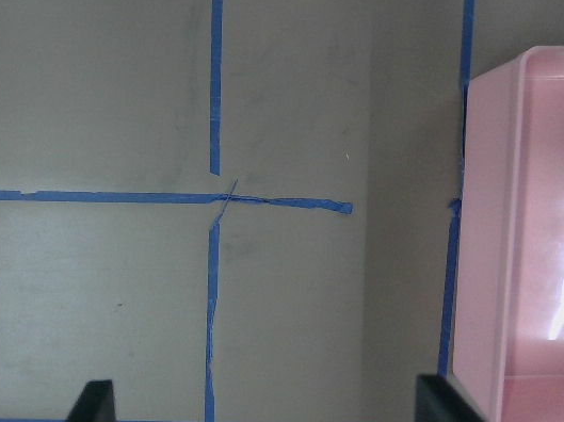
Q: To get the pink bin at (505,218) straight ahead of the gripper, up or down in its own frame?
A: Up.
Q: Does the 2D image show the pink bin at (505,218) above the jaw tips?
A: Yes.
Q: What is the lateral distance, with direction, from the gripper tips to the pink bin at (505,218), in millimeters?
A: Right 210 millimeters.
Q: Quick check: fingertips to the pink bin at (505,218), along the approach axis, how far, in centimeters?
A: About 23.9 centimeters.
